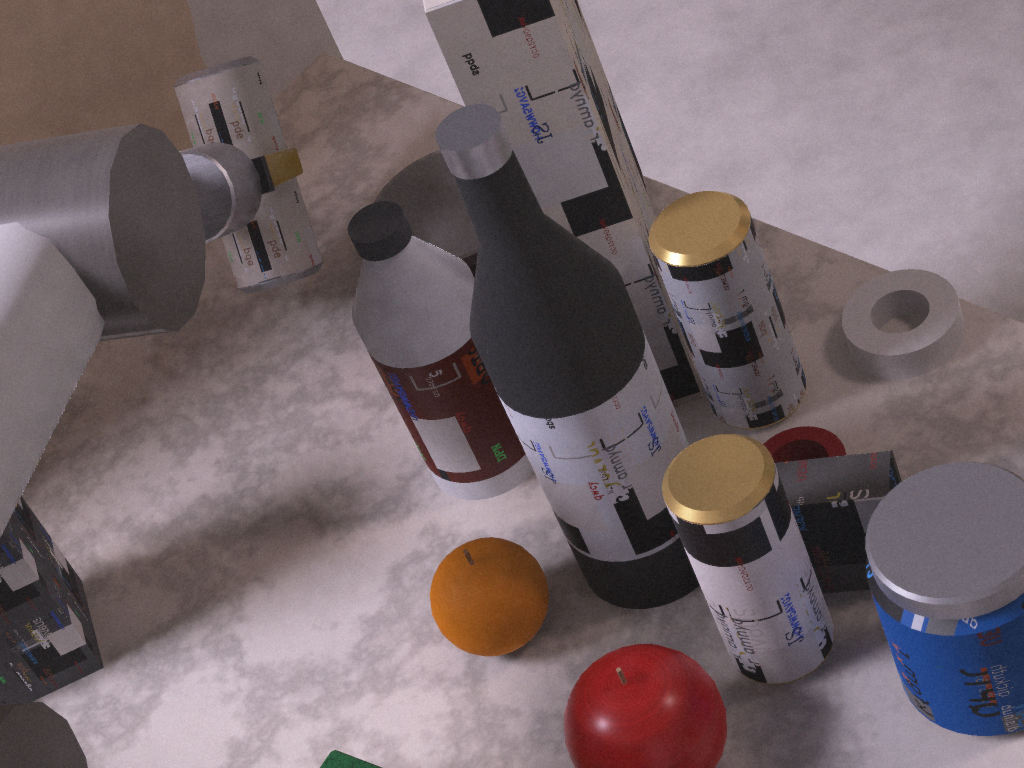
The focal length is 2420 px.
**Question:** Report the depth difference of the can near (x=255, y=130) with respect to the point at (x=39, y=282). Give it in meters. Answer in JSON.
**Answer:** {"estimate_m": 0.312}

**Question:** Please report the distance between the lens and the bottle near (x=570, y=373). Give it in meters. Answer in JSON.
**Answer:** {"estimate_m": 1.111}

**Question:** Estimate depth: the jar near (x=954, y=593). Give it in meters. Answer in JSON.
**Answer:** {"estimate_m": 1.050}

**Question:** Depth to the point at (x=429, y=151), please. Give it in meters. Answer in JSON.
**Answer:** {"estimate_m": 1.541}

